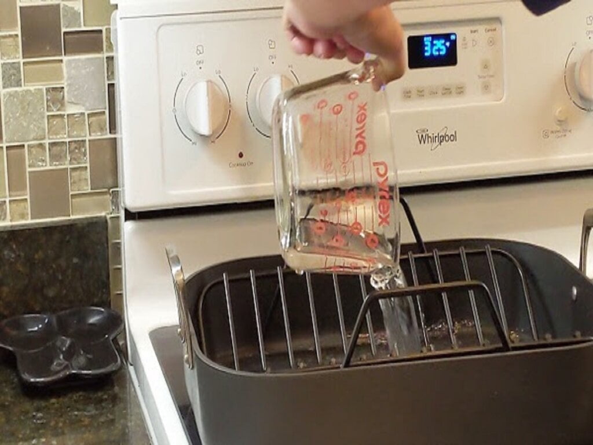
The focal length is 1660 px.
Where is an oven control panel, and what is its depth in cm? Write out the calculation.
Pixel: (451, 65)
Edge pixels: (391, 88), (502, 45)
Size in pixels = √((502 - 391)² + (88 - 45)²) = 119 px
True size ≈ 12.0 cm
Depth = focal length × true size / size in pixels = 1660 × 12.0 / 119 = 167.4 cm
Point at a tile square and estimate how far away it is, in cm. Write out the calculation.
Pixel: (41, 30)
Edge pixels: (41, 4), (41, 56)
Size in pixels = 56 - 4 = 52 px
True size ≈ 5.3 cm
Depth = focal length × true size / size in pixels = 1660 × 5.3 / 52 = 169.2 cm
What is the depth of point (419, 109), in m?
1.672
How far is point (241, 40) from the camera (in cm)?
162.1
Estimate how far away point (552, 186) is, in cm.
176.8
